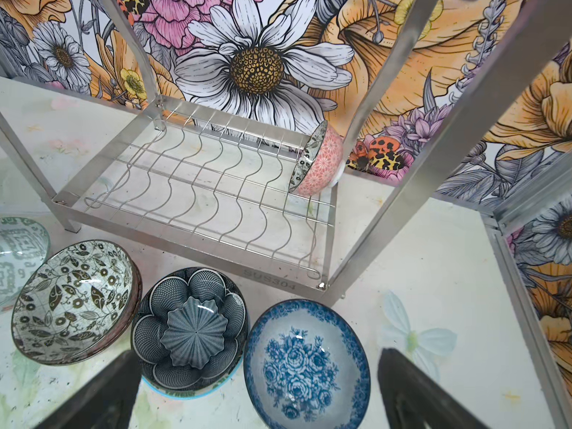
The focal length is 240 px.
Prompt: If the dish rack near column 199, row 165 were pushed to the right in the image, would it end up nearer the photo's centre?
Response: Yes

Prompt: To push the black-and-white floral bowl near column 191, row 318 aside, should the gripper travel along the left or right part of the frame?
Response: Left

